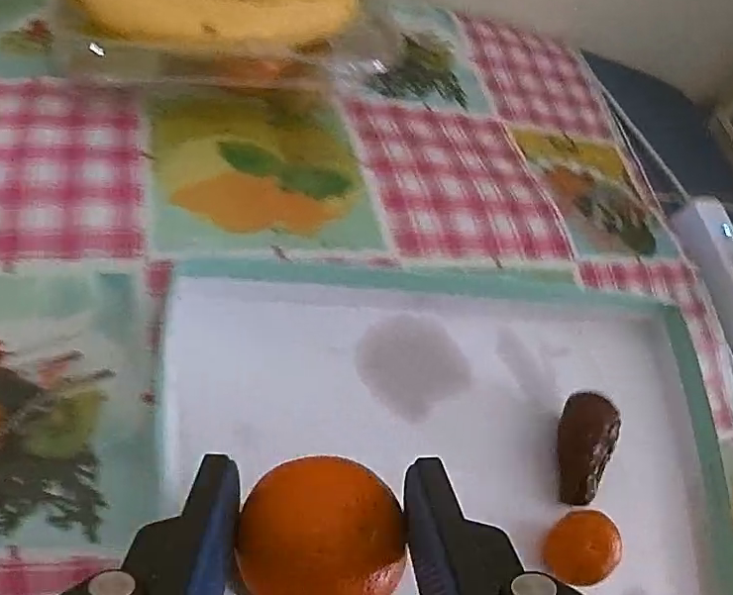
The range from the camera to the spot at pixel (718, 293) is 0.409 m.
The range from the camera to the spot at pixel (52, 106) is 0.278 m.
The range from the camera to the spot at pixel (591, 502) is 0.276 m.
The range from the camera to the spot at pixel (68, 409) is 0.216 m.
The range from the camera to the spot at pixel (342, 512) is 0.104 m.
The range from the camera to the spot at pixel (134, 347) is 0.237 m.
